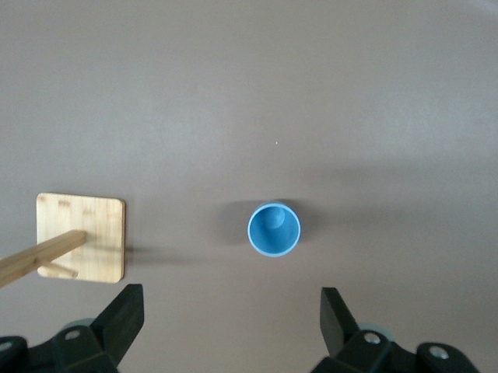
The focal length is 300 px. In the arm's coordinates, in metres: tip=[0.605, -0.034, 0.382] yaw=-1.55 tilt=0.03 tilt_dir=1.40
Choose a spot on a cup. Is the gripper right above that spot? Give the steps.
Cup: at (274, 227)
Going straight down, the gripper lands at: (251, 206)
Offset right in the image: about 0.040 m
Offset up in the image: about -0.040 m
Image right, in the arm's axes = (cos(yaw), sin(yaw)) = (cos(-1.55), sin(-1.55)) = (0.021, -1.000)
Image up, in the arm's axes = (-sin(yaw), cos(yaw)) = (1.000, 0.021)
Move = offset right * image right + offset up * image up = 0.040 * (0.021, -1.000) + (-0.040) * (1.000, 0.021) = (-0.039, -0.041) m
Target = tip + move = (0.605, -0.034) + (-0.039, -0.041) = (0.566, -0.075) m
Distance to move = sqrt((-0.039)^2 + (-0.041)^2) = 0.057 m
Lined up (within 0.02 m)? 0.057 >= 0.02, so no
